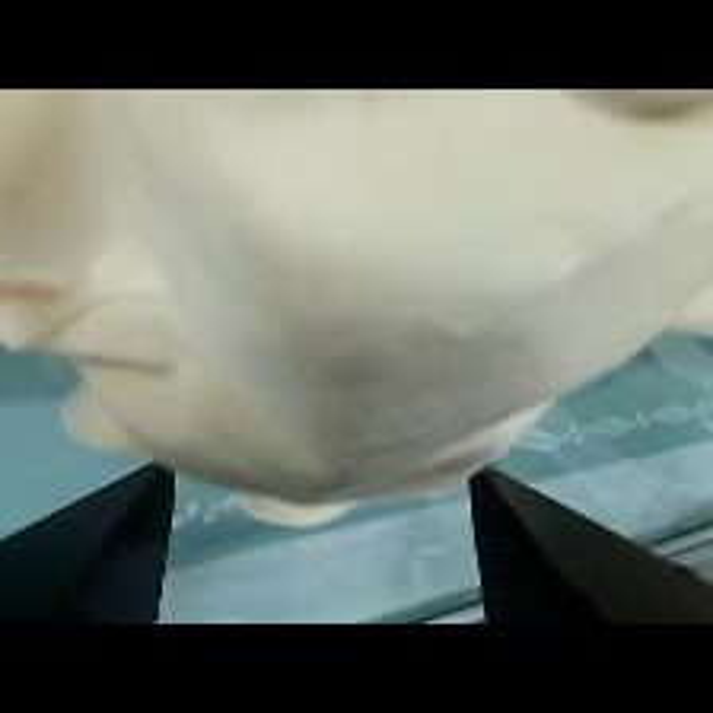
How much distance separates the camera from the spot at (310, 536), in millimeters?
The camera is 235 millimeters from the spot at (310, 536).

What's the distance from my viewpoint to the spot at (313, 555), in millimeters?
Depth: 241 millimeters.

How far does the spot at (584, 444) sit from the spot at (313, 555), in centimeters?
They're about 11.2 centimeters apart.

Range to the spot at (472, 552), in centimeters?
Approximately 28.2 centimeters.

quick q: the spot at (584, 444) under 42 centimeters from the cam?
Yes

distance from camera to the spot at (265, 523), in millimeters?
Approximately 223 millimeters.

